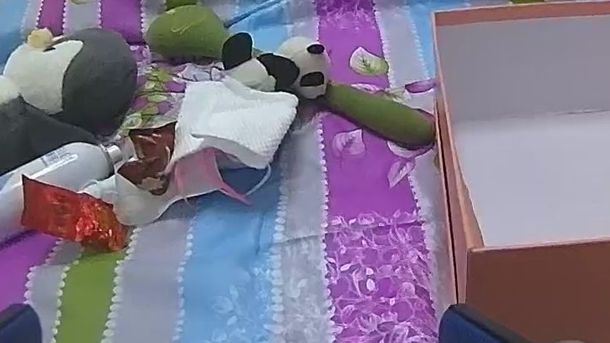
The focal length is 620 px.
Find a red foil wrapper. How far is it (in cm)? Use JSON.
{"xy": [74, 216], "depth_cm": 53.6}
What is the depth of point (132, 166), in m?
0.551
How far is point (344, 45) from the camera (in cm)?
71.8
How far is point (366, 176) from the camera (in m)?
0.543
